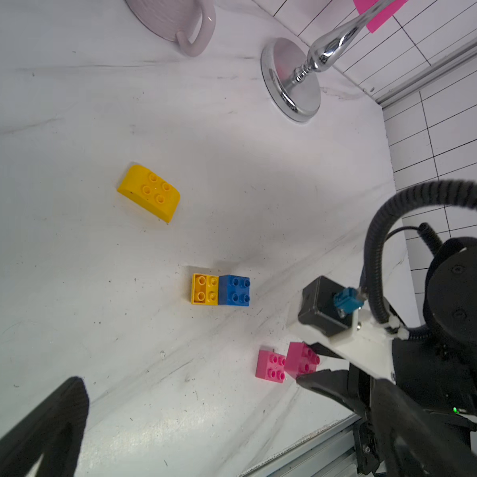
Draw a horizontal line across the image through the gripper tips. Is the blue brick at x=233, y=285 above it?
yes

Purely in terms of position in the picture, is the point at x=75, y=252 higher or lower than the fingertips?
higher

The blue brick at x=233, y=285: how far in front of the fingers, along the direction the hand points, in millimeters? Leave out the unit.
183

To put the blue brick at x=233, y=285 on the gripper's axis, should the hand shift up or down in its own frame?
down

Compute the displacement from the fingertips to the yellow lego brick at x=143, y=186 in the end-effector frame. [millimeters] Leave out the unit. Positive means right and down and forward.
[-91, -9, +209]

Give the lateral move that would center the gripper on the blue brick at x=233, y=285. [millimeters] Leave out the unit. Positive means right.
+2

